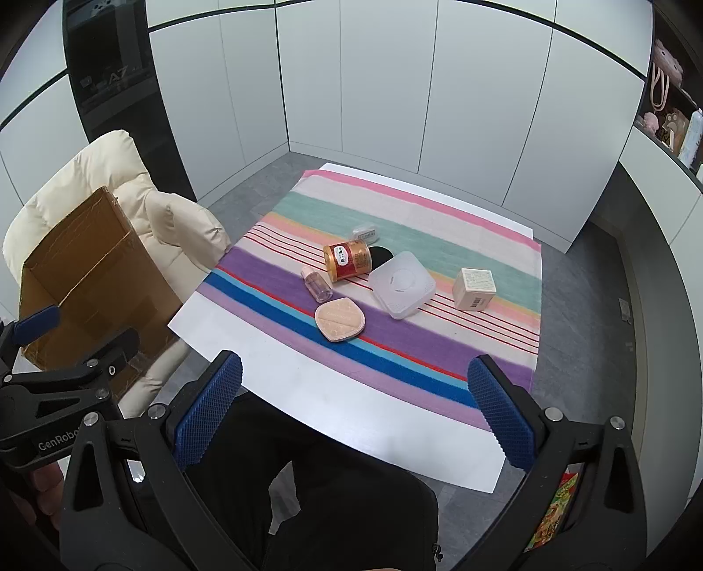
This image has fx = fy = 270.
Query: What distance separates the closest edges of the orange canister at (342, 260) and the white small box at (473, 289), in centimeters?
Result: about 13.2 centimeters
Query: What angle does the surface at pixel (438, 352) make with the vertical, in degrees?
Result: about 89 deg
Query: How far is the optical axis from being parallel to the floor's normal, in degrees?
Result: about 35 deg
